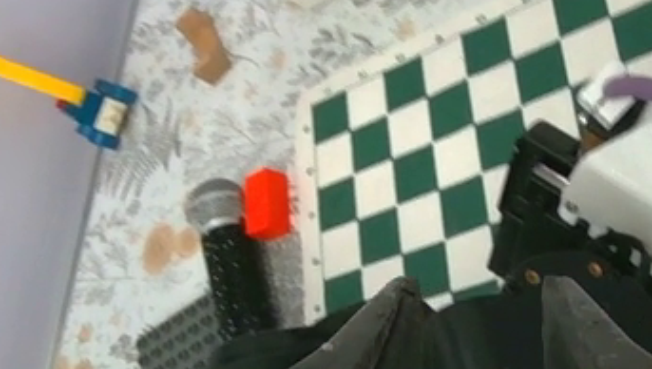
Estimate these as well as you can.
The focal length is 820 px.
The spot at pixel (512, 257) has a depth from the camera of 0.354 m.
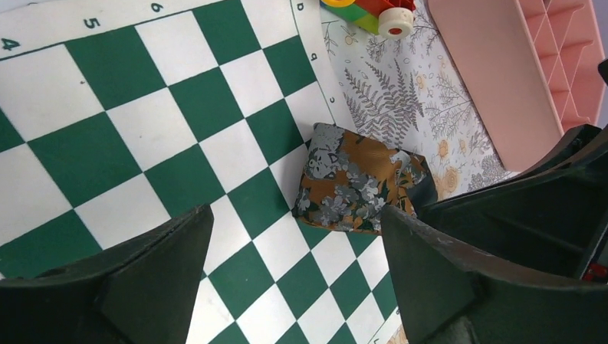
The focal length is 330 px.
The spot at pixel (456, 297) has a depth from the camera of 0.080 m.
